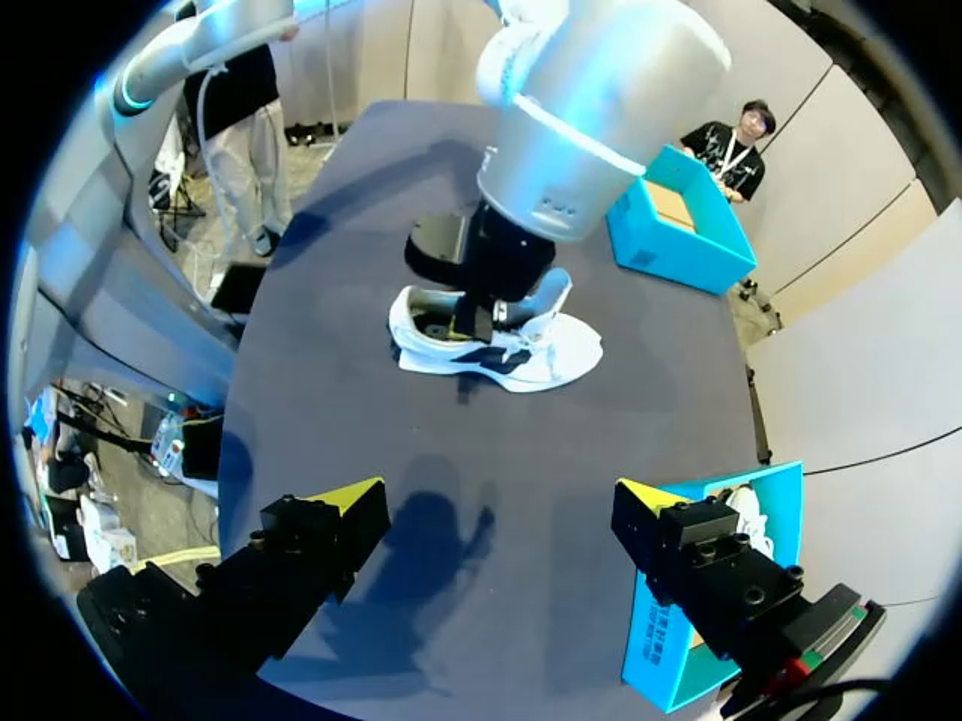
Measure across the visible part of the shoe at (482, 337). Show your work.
Real size ≈ 25.2 cm
Edge pixels: (400, 348), (586, 325)
Size in pixels = √((586 − 400)² + (348 − 325)²) = 187 px
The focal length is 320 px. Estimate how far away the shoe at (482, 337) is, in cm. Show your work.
Distance from the camera = focal length × real size / size in pixels = 320 × 25.2 / 187 = 43.1 cm
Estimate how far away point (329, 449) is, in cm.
36.8
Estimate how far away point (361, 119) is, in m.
0.606
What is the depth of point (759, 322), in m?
1.819
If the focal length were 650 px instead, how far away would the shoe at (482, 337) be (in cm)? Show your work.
Distance from the camera = focal length × real size / size in pixels = 650 × 25.2 / 187 = 87.6 cm
